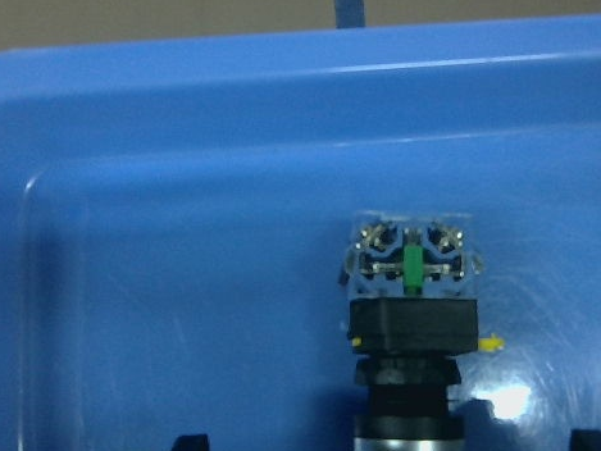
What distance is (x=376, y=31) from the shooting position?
168 millimetres

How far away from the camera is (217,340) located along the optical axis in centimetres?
18.1

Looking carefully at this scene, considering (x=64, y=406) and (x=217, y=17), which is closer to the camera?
(x=64, y=406)

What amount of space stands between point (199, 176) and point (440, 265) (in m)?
0.082

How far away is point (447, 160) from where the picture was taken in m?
0.190

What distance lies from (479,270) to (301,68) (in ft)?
0.269

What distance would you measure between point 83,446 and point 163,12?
0.140 metres

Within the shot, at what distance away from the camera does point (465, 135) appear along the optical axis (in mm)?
191

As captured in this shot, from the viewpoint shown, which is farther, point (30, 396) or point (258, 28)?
point (258, 28)

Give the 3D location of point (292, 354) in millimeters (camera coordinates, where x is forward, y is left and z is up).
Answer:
(180, 2, -39)

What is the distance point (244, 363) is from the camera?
0.179 metres

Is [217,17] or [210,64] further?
[217,17]

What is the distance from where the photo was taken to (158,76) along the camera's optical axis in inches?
6.58

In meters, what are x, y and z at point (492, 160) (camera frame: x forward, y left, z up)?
(0.190, -0.062, 0.021)

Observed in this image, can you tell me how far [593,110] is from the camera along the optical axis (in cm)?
18.5

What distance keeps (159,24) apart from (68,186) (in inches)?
2.44

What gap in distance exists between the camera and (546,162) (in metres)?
0.190

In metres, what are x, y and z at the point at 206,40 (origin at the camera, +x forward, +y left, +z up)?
(0.168, 0.026, 0.052)

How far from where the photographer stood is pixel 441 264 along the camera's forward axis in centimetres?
15.5

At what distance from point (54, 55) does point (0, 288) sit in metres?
0.069

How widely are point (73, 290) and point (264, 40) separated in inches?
3.68
